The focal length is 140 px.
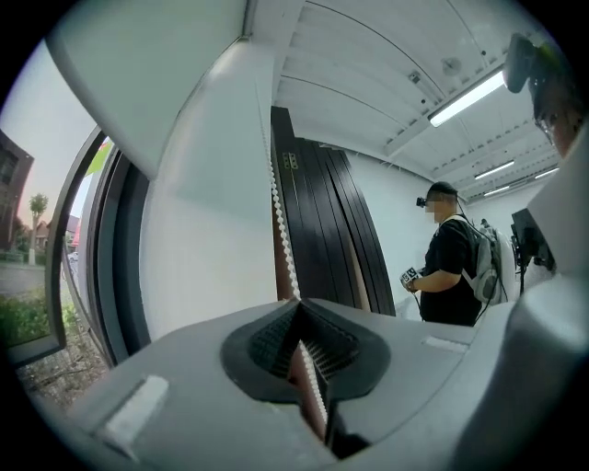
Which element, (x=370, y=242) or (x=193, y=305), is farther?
(x=370, y=242)

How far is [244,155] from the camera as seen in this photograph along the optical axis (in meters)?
0.282

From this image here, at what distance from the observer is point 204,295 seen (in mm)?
194

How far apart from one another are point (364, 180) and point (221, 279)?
1930mm

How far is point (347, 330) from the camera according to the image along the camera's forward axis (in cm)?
6.0

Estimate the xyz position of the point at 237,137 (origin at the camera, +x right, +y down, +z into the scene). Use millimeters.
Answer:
(-139, -235, 284)

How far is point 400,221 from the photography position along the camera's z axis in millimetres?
1693

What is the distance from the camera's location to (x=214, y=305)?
0.196 m

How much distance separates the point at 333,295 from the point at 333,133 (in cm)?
187.5

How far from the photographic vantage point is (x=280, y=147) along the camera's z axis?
0.329m

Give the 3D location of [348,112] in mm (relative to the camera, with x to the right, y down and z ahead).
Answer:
(592, -1349, 1193)

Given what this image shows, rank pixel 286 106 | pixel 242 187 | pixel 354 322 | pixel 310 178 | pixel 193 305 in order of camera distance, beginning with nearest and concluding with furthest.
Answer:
pixel 354 322, pixel 193 305, pixel 242 187, pixel 310 178, pixel 286 106

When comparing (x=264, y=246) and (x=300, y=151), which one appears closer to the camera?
(x=264, y=246)

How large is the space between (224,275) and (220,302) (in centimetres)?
4.6

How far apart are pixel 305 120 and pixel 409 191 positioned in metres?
2.029

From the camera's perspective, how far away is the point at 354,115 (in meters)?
1.221

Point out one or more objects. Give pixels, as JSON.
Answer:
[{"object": "white bead chain", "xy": [282, 229]}]

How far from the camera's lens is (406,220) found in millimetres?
1738
